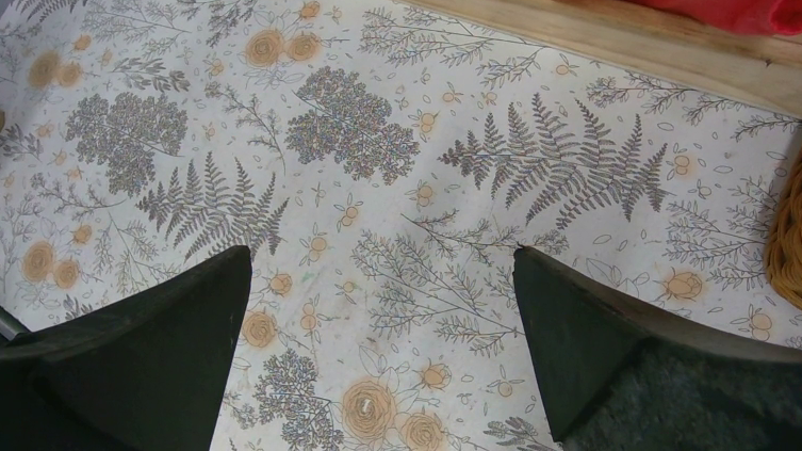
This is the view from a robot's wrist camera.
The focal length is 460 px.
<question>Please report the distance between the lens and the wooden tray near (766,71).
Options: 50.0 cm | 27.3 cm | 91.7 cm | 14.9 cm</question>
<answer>27.3 cm</answer>
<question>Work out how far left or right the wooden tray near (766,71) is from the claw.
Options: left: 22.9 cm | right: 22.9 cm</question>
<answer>right: 22.9 cm</answer>
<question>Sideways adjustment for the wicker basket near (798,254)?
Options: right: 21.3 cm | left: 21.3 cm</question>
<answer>right: 21.3 cm</answer>
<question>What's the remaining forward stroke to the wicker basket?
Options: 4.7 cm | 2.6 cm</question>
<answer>4.7 cm</answer>
